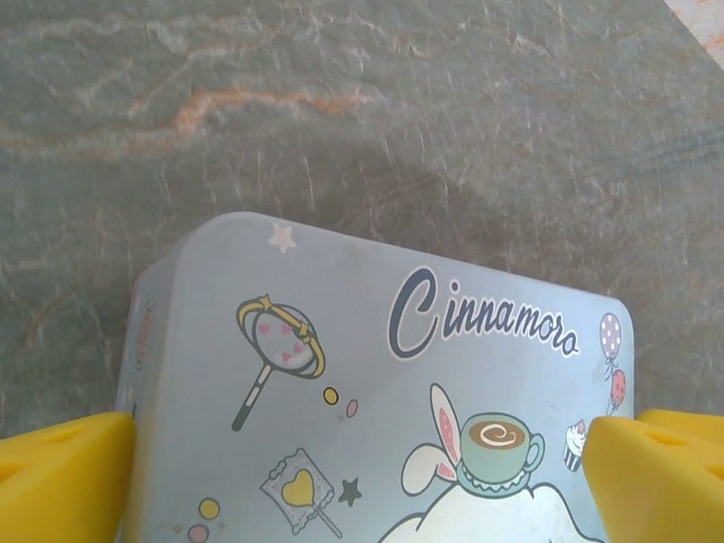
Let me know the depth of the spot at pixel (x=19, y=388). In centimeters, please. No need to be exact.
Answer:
12
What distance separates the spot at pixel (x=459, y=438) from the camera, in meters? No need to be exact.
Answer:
0.11
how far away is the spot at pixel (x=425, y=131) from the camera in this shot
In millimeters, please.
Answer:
224
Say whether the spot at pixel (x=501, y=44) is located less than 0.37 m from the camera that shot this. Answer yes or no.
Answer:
yes
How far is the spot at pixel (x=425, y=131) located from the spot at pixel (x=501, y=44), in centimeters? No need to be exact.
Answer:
10
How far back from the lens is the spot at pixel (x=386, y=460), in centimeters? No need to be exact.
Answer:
10
